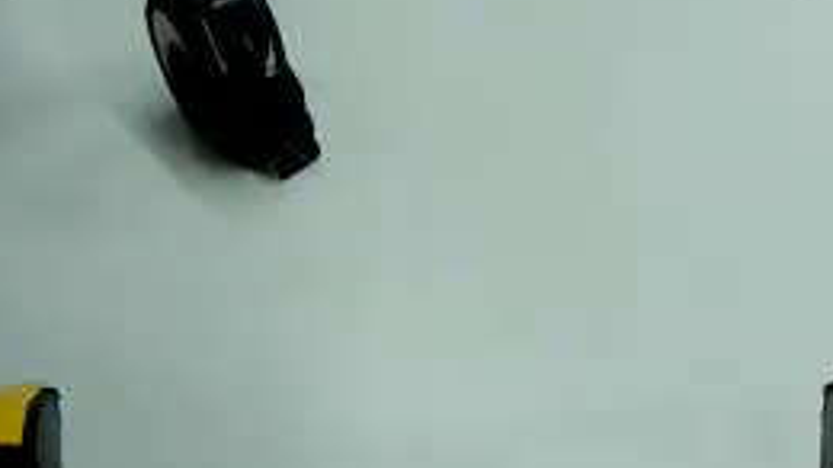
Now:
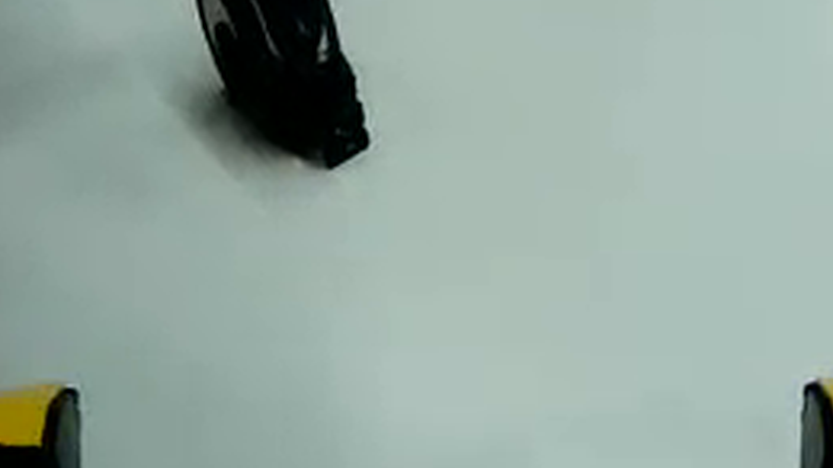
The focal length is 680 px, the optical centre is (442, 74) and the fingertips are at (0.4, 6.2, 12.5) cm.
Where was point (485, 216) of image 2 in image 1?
[440, 218]
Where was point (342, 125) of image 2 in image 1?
[293, 138]
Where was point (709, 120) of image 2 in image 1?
[659, 115]
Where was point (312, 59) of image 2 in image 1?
[260, 74]
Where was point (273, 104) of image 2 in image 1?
[225, 120]
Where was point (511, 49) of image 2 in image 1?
[457, 57]
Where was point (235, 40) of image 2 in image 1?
[186, 59]
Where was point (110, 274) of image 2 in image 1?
[76, 291]
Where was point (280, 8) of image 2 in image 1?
[227, 26]
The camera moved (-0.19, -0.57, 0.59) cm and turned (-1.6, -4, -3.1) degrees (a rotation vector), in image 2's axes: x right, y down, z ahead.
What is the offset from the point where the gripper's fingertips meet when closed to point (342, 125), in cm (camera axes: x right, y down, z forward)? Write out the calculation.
Match in image 1: (293, 138)
Lens distortion: small
Without the rotation = (293, 138) rotated by (1.6, 4, 3.1) degrees = (340, 111)
Shift in y = 111 − 125 = -14 px
Pixels from centre = 111 − 74 = 37 px
Depth = (focal length × move down − pixels from centre × move ahead) / shift = (680 × (-0.57) − 37 × 0.59) / (-14) = (-387.6 − 21.83) / (-14) = -409.43 / (-14) = 29.2 cm
Right of the camera = (x − centre x) × depth / focal length = (342 − 442) × 29.2 / 680 = -4.3 cm
Down from the camera = (y − centre y) × depth / focal length = (125 − 74) × 29.2 / 680 = 2.2 cm
From the fingertips = (right, down, depth) − fingertips = (-4.3, 2.2, 29.2) − (0.4, 6.2, 12.5) = (-4.7, -4.0, 16.7) cm
Between the fingers? no
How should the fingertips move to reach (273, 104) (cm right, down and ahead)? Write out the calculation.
Match in image 1: (225, 120)
Lens distortion: too large to triangulate
Estimated depth ≈ 29.6 cm
Right of the camera = (x − centre x) × depth / focal length = (273 − 442) × 29.6 / 680 = -7.4 cm
Down from the camera = (y − centre y) × depth / focal length = (104 − 74) × 29.6 / 680 = 1.3 cm
From the fingertips = (right, down, depth) − fingertips = (-7.4, 1.3, 29.6) − (0.4, 6.2, 12.5) = (-7.8, -4.9, 17.1) cm
Between the fingers? no
